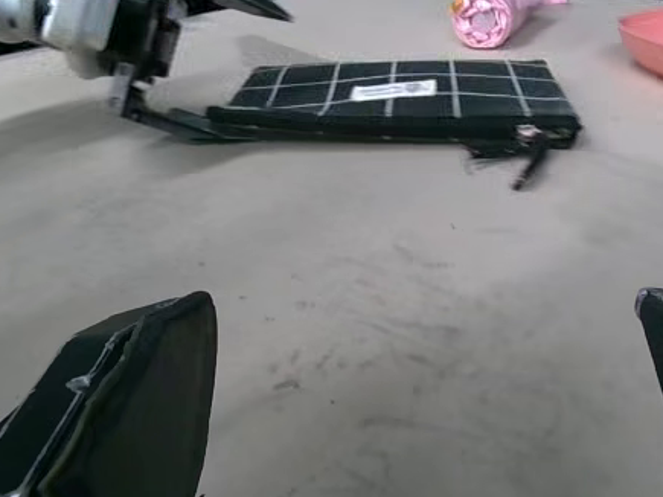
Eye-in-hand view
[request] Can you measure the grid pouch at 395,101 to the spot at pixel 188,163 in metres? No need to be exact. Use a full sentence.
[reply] The spot at pixel 188,163 lies at a distance from the grid pouch at 395,101 of about 0.13 m.
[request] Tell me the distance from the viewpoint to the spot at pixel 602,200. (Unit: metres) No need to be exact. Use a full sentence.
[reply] The distance from the camera to the spot at pixel 602,200 is 0.28 m.
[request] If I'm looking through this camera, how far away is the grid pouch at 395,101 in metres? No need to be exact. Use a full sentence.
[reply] Seen from the camera, the grid pouch at 395,101 lies at a depth of 0.37 m.
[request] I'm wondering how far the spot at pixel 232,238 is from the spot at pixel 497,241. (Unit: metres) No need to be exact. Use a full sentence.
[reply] The spot at pixel 497,241 and the spot at pixel 232,238 sit about 0.12 m from each other.
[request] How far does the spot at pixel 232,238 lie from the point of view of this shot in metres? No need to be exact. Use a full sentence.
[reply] Along the camera's viewing axis, the spot at pixel 232,238 is 0.28 m out.
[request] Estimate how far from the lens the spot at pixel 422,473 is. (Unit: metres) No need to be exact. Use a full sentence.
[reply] The spot at pixel 422,473 is at a depth of 0.17 m.
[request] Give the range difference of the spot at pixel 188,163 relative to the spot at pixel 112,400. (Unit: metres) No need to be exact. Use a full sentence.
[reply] Measured from the camera, the spot at pixel 188,163 sits behind the spot at pixel 112,400 by 0.29 m.
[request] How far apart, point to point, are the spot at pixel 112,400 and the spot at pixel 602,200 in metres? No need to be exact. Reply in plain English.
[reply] Straight-line distance, the spot at pixel 112,400 to the spot at pixel 602,200: 0.27 m.
